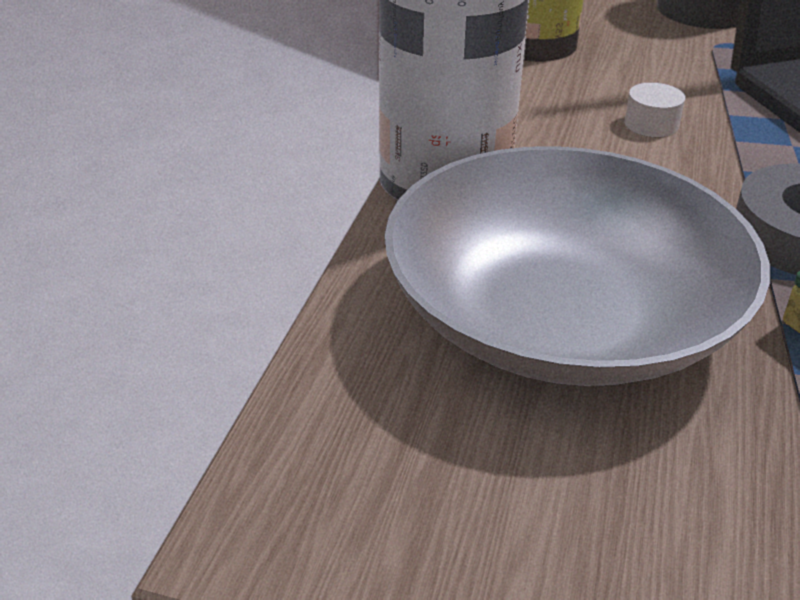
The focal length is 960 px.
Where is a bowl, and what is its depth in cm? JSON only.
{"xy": [576, 264], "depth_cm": 42.3}
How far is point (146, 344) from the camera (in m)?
1.366
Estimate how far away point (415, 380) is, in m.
0.370
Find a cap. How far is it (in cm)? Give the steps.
Position in the image: (654, 109)
Edges: (627, 105), (681, 114)
Apparent size = sqrt((681 - 627)^2 + (114 - 105)^2) = 55 px
True size ≈ 2.9 cm
Depth = focal length * true size / apparent size = 960 * 2.9 / 55 = 50.6 cm
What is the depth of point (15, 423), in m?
1.241
